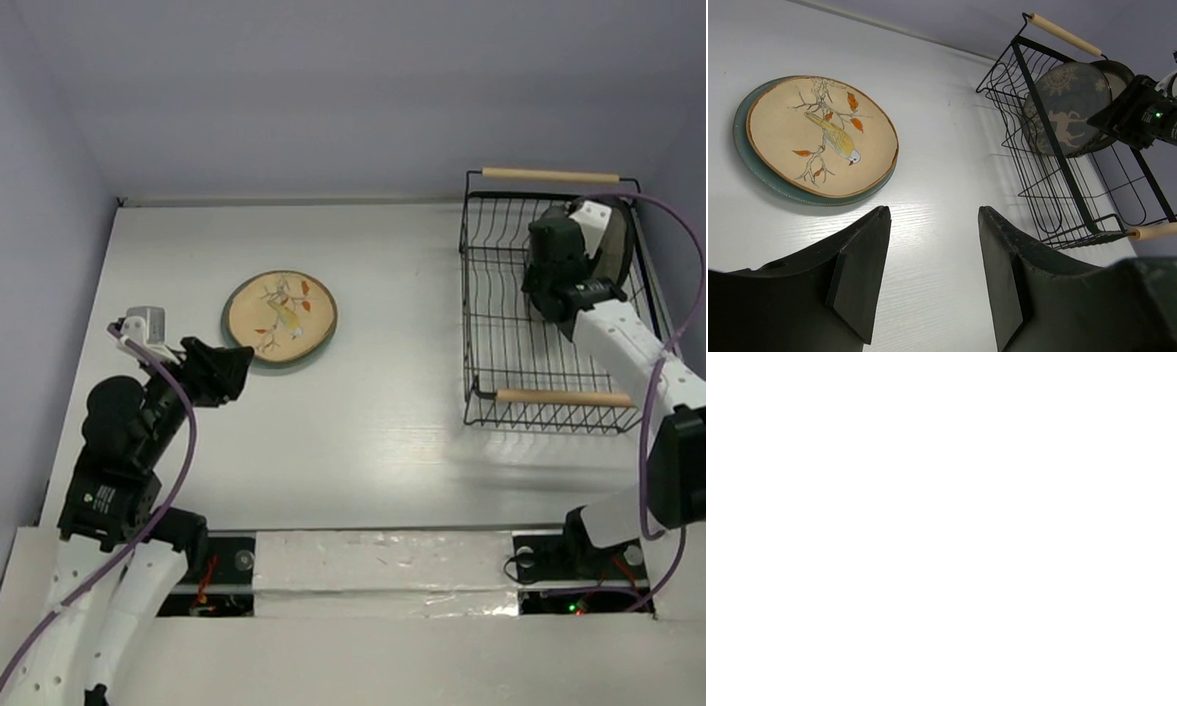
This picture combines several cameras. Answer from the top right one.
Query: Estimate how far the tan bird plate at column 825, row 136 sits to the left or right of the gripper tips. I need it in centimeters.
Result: Should be 16.0 cm left.
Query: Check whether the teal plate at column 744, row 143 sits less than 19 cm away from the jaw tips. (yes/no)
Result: No
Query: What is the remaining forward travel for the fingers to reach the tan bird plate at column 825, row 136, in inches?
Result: Around 8.6 in forward.
